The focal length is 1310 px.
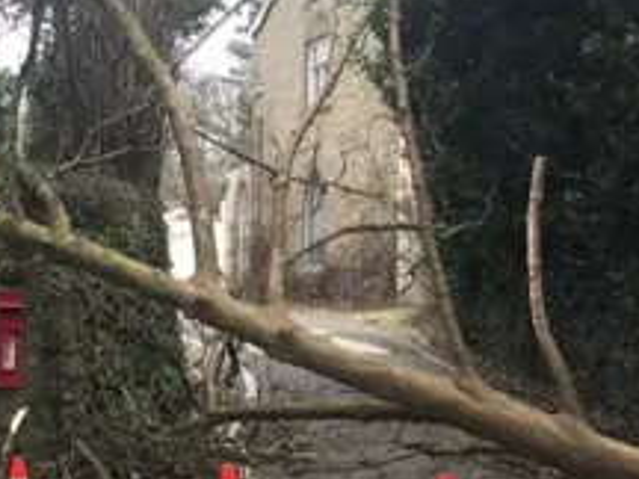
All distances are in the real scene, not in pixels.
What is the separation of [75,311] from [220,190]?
17949 mm

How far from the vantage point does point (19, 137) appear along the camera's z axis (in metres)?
10.9

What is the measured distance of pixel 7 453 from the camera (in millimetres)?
8022

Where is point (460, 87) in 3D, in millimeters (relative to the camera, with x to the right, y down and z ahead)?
(1357, -1467, 12591)

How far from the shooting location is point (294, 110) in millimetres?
29155

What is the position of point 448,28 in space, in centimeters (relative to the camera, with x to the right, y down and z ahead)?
(122, -201, 1241)

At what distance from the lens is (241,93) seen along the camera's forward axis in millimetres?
27710

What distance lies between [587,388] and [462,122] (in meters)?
2.80

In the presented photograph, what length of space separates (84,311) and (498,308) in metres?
6.22

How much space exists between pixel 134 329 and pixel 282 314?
5.87 feet

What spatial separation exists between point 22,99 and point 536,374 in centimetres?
581

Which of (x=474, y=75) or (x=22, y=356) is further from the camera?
(x=474, y=75)

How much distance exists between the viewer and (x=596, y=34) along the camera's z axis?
10.9 metres

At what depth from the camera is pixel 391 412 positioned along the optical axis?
7791mm

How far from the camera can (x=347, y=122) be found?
25.2m

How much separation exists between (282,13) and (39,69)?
63.0 ft

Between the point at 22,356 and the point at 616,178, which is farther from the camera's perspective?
the point at 616,178

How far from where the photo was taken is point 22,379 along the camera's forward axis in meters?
8.29

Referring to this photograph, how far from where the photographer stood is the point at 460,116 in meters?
12.6

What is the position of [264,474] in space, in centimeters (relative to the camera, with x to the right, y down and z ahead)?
(-38, 167, 940)
